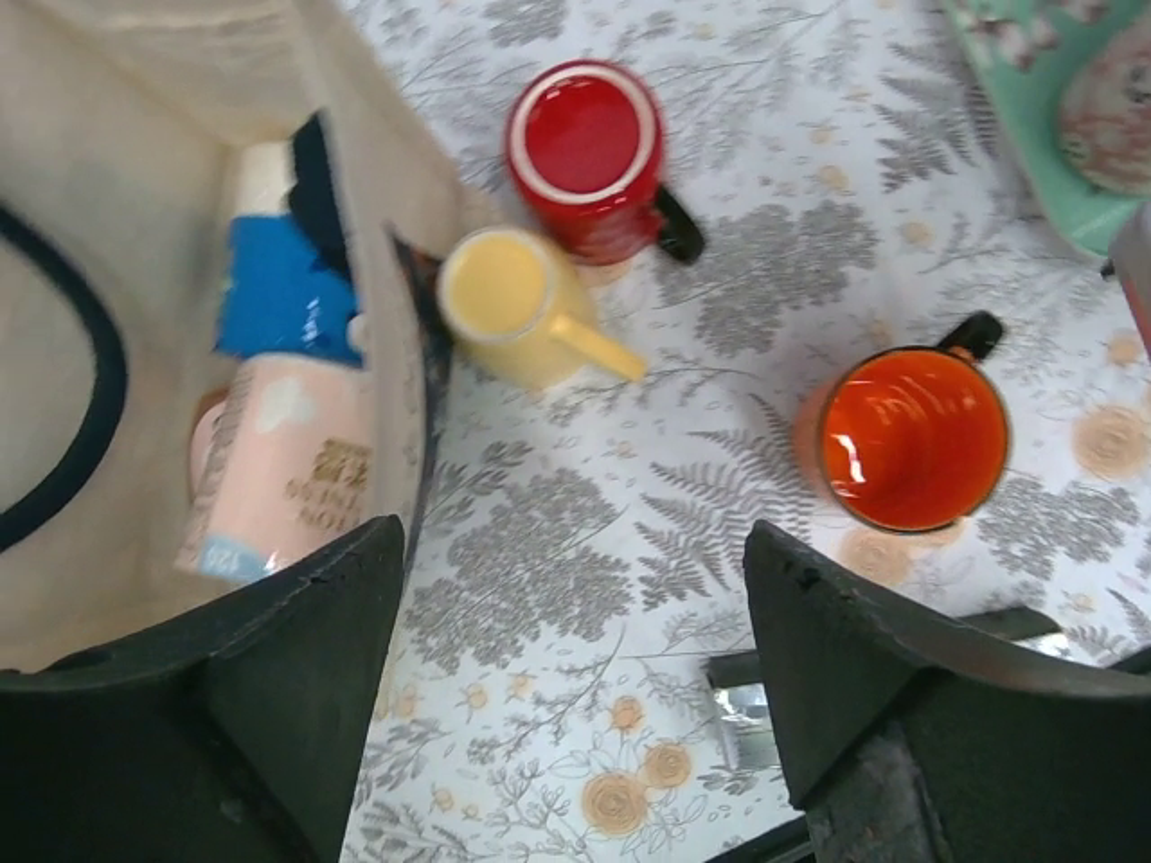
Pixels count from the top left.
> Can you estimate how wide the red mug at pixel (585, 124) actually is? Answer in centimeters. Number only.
7.3
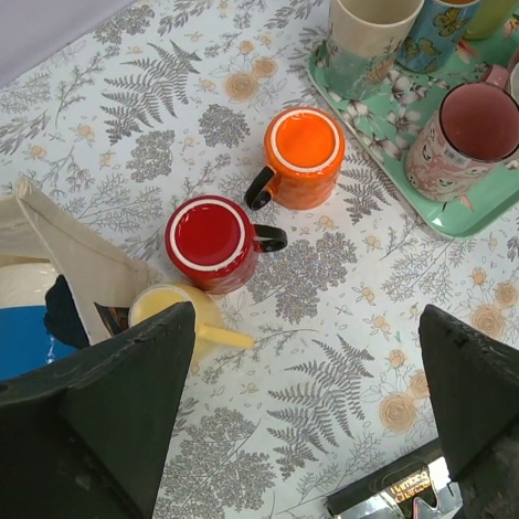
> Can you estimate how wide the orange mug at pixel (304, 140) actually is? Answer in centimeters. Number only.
7.7
